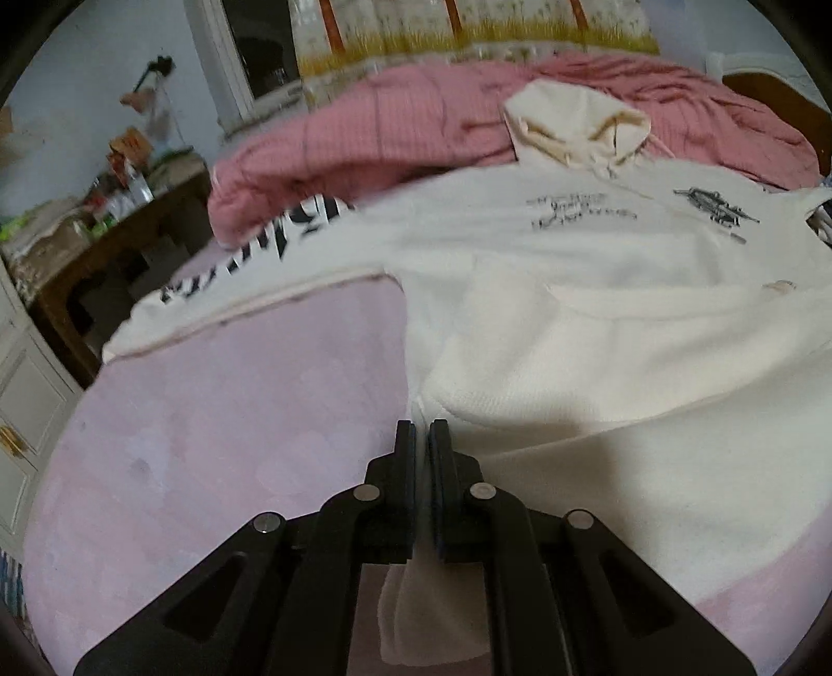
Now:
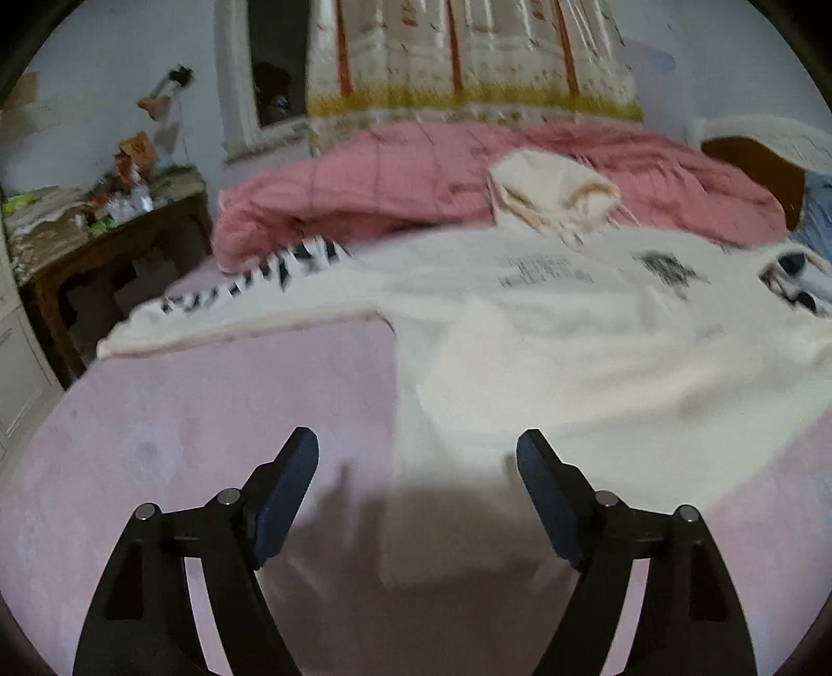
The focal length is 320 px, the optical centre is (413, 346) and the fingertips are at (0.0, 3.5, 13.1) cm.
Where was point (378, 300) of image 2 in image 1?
[386, 257]
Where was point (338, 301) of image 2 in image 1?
[340, 263]
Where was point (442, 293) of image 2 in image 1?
[461, 241]
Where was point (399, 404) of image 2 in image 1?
[407, 393]
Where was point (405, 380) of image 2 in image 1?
[414, 360]
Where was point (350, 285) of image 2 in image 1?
[354, 243]
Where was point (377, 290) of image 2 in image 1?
[385, 246]
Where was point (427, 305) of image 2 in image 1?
[443, 258]
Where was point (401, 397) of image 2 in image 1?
[408, 383]
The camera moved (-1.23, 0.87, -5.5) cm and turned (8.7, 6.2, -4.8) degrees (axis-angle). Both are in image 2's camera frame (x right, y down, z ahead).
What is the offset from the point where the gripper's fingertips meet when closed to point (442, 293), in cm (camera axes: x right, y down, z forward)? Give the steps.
Match in image 1: (461, 241)
Lens distortion: too large to triangulate
Depth ≈ 32.1 cm
Right of the camera = (x − centre x) × depth / focal length = (442 − 413) × 32.1 / 320 = 2.9 cm
Down from the camera = (y − centre y) × depth / focal length = (293 − 346) × 32.1 / 320 = -5.3 cm
Offset = (right, down, depth) − fingertips = (2.9, -5.3, 32.1) − (0.0, 3.5, 13.1) = (2.9, -8.8, 19.0) cm
Between the fingers? no
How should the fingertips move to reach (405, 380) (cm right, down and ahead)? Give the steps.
Match in image 1: (414, 360)
Lens distortion: small
Without the rotation = (414, 360) rotated by (-8.7, -6.2, 4.8) degrees = (376, 408)
Disparity in x = 376 − 405 = -29 px
Pixels from centre = 376 − 413 = -37 px
Depth = (focal length × move right − pixels from centre × move ahead) / disparity = (320 × (-1.23) − (-37) × (-5.5)) / (-29) = (-393.6 − 203.5) / (-29) = -597.1 / (-29) = 20.6 cm
Right of the camera = (x − centre x) × depth / focal length = (405 − 413) × 20.6 / 320 = -0.5 cm
Down from the camera = (y − centre y) × depth / focal length = (380 − 346) × 20.6 / 320 = 2.2 cm
Offset = (right, down, depth) − fingertips = (-0.5, 2.2, 20.6) − (0.0, 3.5, 13.1) = (-0.5, -1.3, 7.5) cm
Between the fingers? no
